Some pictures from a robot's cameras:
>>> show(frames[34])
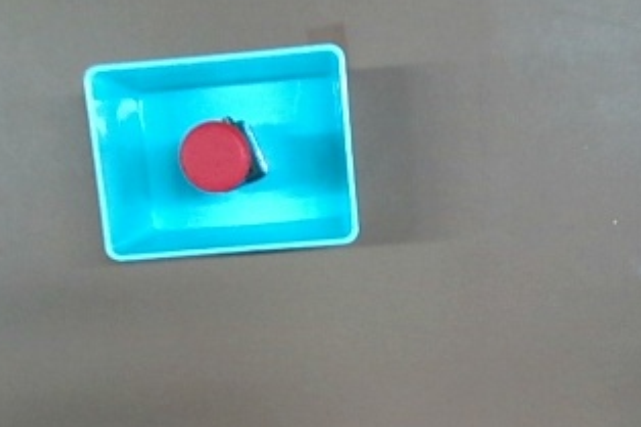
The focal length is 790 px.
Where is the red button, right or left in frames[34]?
left
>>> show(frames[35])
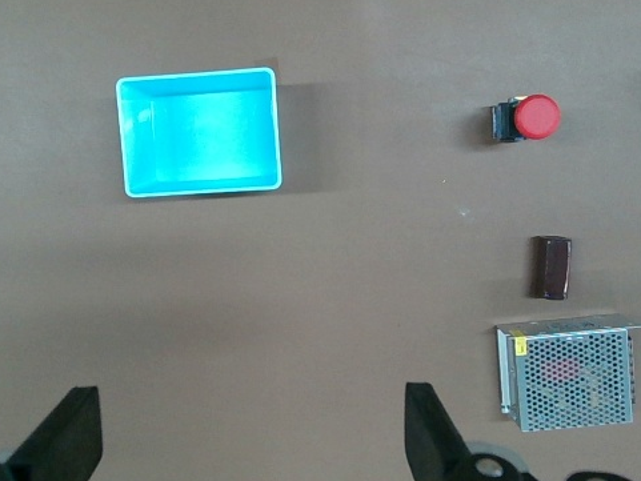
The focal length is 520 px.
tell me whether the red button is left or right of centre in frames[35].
right
